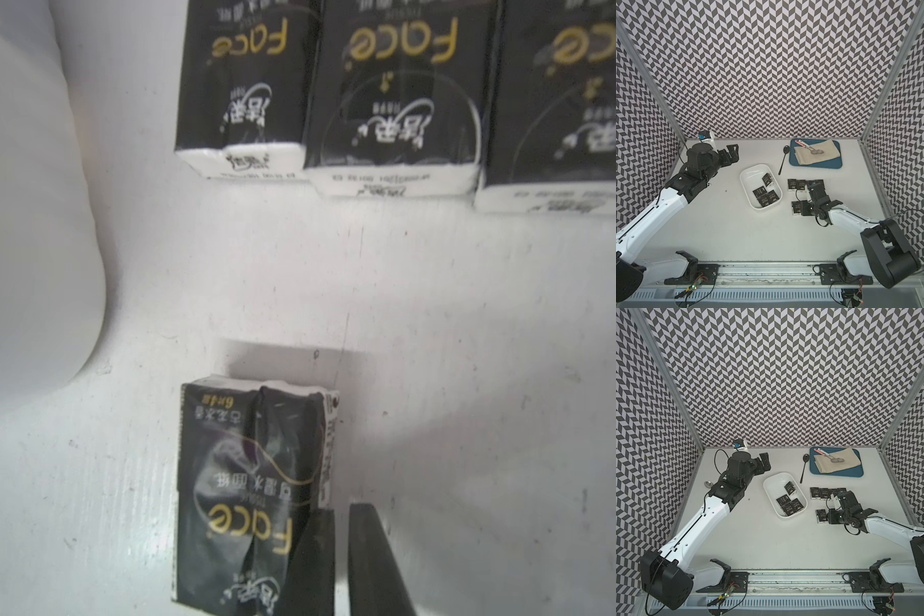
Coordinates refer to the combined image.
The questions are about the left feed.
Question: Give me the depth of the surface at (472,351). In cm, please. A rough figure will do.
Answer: 10 centimeters

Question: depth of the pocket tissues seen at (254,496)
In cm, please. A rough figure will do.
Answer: 8 centimeters

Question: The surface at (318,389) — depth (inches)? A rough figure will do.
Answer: 4 inches

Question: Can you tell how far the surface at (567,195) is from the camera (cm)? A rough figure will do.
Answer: 8 centimeters

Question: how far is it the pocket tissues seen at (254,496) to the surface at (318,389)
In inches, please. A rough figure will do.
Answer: 1 inch

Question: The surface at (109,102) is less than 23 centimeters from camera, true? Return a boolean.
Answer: True

